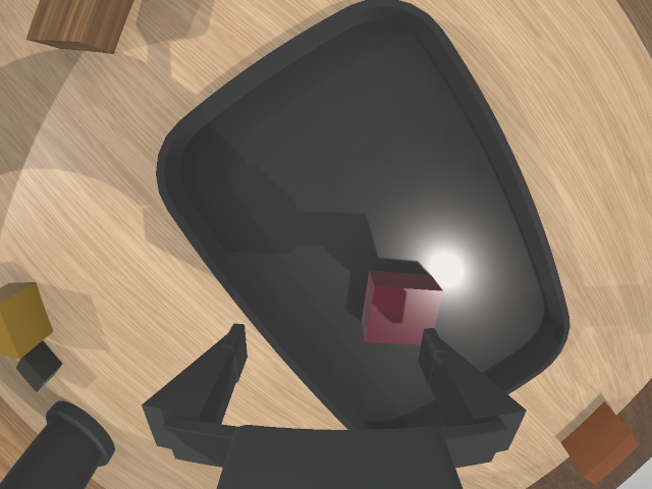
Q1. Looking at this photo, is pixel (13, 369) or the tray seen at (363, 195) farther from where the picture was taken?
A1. I think pixel (13, 369).

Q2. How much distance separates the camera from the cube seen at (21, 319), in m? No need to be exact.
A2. 0.19 meters, roughly.

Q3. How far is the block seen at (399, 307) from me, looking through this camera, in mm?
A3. Close to 183 millimeters.

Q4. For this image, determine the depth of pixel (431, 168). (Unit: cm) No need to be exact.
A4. I'd say 19 centimeters.

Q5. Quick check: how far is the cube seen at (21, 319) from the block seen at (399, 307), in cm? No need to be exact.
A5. About 30 centimeters, straight-line.

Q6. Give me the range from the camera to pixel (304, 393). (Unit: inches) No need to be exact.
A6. The depth is 9 inches.

